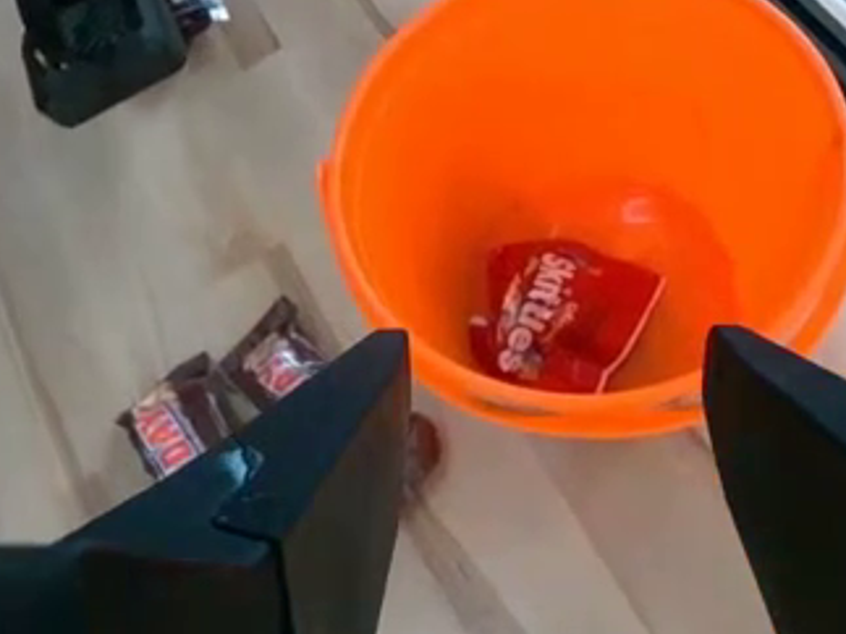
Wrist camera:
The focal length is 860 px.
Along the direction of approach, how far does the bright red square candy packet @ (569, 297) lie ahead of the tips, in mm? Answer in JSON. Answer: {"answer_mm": 196}
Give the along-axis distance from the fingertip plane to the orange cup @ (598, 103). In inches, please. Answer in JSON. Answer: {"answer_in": 8.5}
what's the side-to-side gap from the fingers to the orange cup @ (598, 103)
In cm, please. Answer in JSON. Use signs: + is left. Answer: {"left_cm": -2.5}
